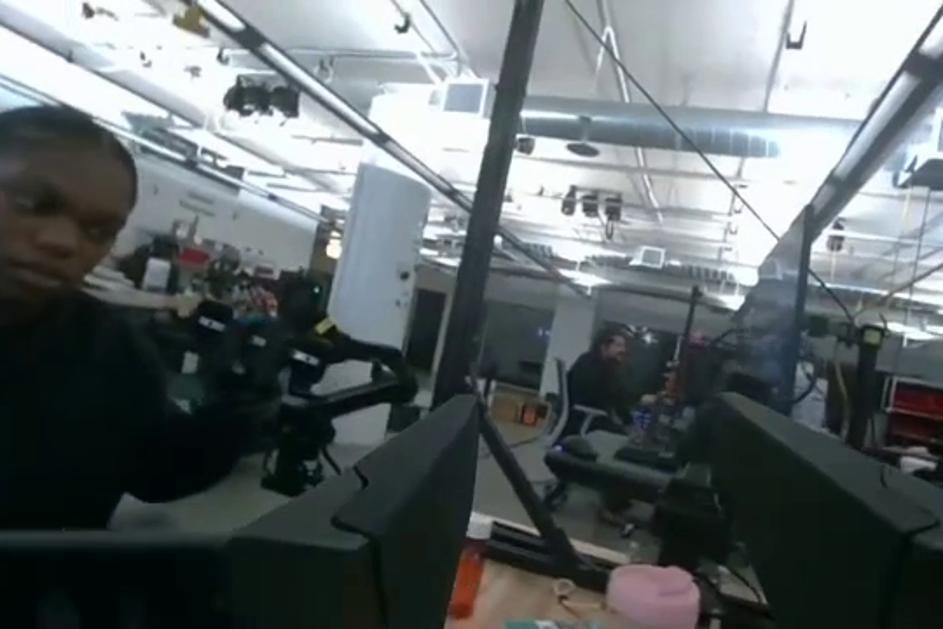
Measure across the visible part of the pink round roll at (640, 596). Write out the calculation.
Physical size ≈ 9.2 cm
Endpoints: (606, 596), (699, 596)
Apparent size = 699 - 606 = 93 px
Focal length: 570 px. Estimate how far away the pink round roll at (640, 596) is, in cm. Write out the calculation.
Distance from the camera = focal length · physical size / apparent size = 570 · 9.2 / 93 = 56.4 cm
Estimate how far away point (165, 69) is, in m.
4.053
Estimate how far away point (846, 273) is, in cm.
440.4
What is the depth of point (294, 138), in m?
4.706
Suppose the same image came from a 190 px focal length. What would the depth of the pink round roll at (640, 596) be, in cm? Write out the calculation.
Distance from the camera = focal length · physical size / apparent size = 190 · 9.2 / 93 = 18.8 cm
